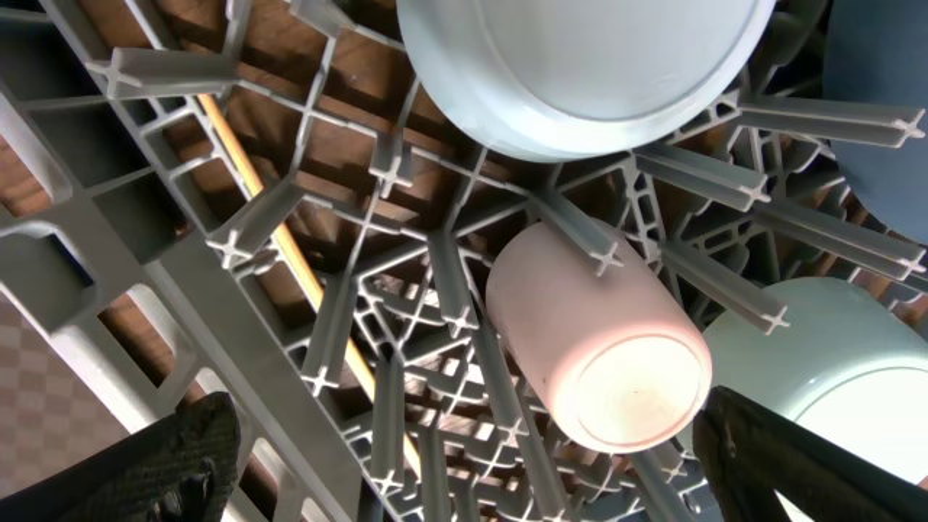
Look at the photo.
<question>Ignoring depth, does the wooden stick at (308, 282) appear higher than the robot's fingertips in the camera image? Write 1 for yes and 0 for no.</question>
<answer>1.</answer>
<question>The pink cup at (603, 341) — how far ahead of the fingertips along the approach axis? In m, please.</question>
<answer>0.054 m forward.</answer>
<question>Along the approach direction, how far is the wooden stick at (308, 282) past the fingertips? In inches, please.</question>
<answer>Approximately 5.1 in.</answer>
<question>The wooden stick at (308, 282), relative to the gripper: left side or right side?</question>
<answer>Going by the photo, left.</answer>
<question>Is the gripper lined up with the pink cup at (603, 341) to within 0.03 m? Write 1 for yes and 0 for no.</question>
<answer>0</answer>
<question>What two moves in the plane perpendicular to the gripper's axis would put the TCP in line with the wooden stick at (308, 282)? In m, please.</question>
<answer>Move the gripper 0.074 m left and 0.033 m down.</answer>
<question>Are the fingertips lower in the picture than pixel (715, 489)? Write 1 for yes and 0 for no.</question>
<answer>0.</answer>
